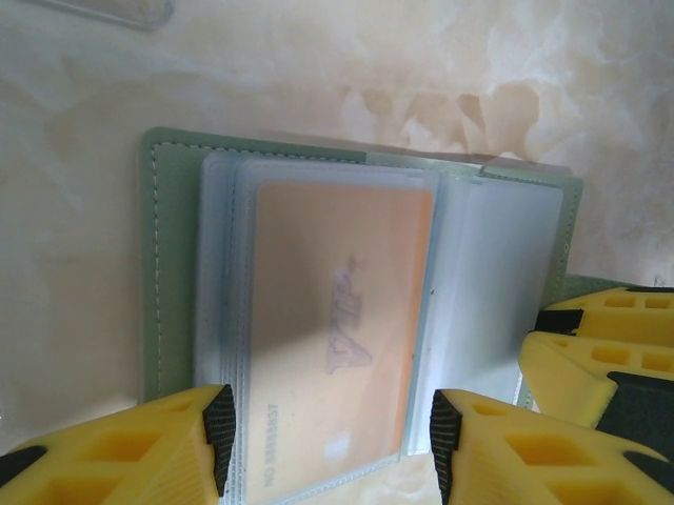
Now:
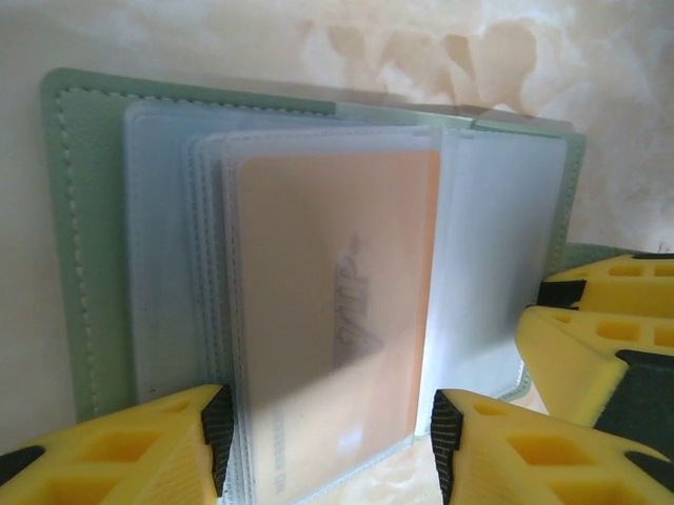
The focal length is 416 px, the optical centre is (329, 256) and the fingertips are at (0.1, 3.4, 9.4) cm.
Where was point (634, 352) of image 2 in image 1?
[623, 374]
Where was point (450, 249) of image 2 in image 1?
[456, 278]
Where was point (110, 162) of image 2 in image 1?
[187, 200]
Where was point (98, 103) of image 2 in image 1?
[182, 154]
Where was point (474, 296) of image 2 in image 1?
[481, 321]
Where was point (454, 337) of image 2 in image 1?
[463, 357]
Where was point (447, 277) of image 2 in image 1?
[457, 303]
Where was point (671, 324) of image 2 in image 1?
[657, 351]
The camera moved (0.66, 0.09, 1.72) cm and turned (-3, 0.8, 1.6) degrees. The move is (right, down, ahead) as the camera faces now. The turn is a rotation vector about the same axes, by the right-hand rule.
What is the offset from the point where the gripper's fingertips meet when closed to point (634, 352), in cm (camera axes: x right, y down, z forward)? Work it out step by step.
Match in image 1: (623, 374)
Lens distortion: small
Without the rotation = (623, 374) rotated by (3, -0.8, -1.6) degrees = (614, 342)
Parallax in x = 614 - 634 = -20 px
Pixels from centre = 614 - 329 = 285 px
Depth = (focal length * move right - pixels from centre * move ahead) / parallax = (416 * 0.66 - 285 * 1.72) / (-20) = (274.56 - 490.2) / (-20) = -215.64 / (-20) = 10.8 cm
Right of the camera = (x - centre x) * depth / focal length = (634 - 329) * 10.8 / 416 = 7.9 cm
Down from the camera = (y - centre y) * depth / focal length = (352 - 256) * 10.8 / 416 = 2.5 cm
Offset = (right, down, depth) - fingertips = (7.9, 2.5, 10.8) - (0.1, 3.4, 9.4) = (7.8, -0.9, 1.4) cm
Between the fingers? no
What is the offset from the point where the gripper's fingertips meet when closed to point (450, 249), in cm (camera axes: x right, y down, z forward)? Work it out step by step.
Match in image 1: (456, 278)
Lens distortion: small
Without the rotation = (456, 278) rotated by (3, -0.8, -1.6) degrees = (450, 253)
Parallax in y = 253 - 249 = 4 px, too small to triangulate
Depth by eye ≈ 11.9 cm
Right of the camera = (x - centre x) * depth / focal length = (450 - 329) * 11.9 / 416 = 3.5 cm
Down from the camera = (y - centre y) * depth / focal length = (249 - 256) * 11.9 / 416 = -0.2 cm
Offset = (right, down, depth) - fingertips = (3.5, -0.2, 11.9) - (0.1, 3.4, 9.4) = (3.4, -3.6, 2.5) cm
Between the fingers? no
